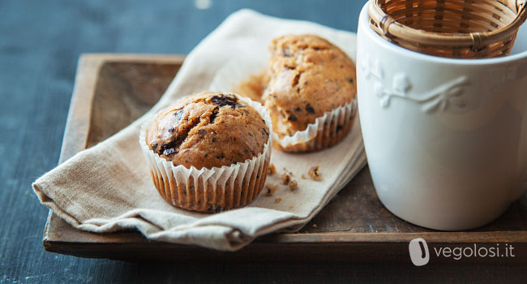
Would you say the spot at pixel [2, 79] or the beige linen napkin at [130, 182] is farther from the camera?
the spot at pixel [2, 79]

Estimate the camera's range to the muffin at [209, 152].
18.0 inches

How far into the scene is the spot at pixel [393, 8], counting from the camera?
18.0 inches

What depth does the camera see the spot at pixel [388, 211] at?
18.7 inches

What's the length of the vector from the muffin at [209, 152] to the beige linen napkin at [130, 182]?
2.5 inches

